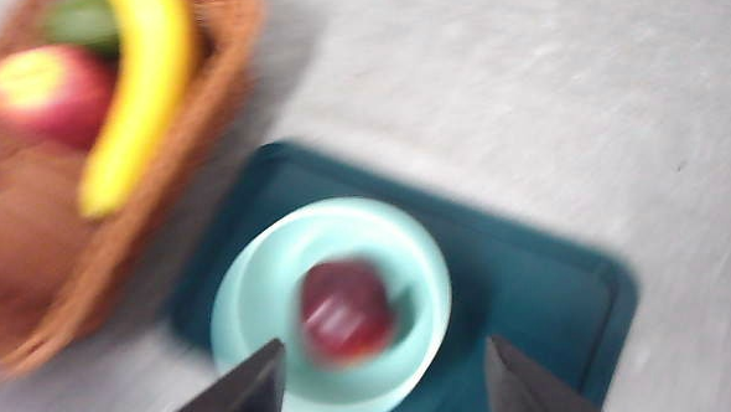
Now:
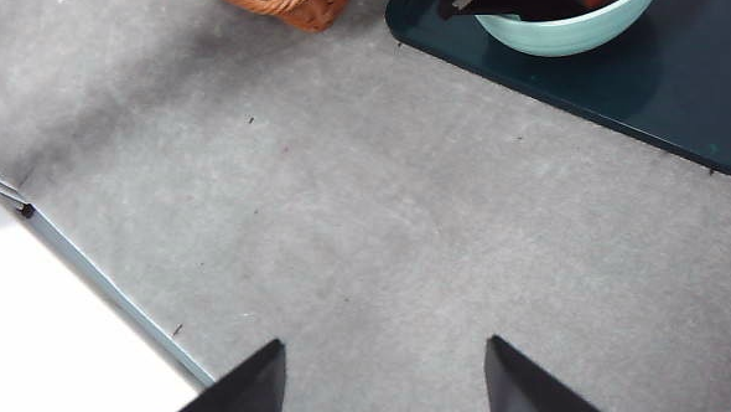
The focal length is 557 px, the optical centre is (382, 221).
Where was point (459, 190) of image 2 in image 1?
out of view
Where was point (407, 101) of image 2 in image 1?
out of view
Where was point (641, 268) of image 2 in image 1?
out of view
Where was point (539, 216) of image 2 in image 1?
out of view
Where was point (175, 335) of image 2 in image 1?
out of view
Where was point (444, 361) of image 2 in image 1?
out of view
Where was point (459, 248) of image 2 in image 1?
out of view
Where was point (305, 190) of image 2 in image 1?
out of view
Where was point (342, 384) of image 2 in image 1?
out of view
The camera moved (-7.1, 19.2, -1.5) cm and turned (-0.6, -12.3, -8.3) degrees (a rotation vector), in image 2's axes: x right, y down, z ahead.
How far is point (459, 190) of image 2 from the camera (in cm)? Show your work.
Same point in image 1: out of view, so can't triangulate
Depth by eye ≈ 33.9 cm
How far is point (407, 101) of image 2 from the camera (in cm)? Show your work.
Same point in image 1: out of view, so can't triangulate
Depth by eye ≈ 37.6 cm
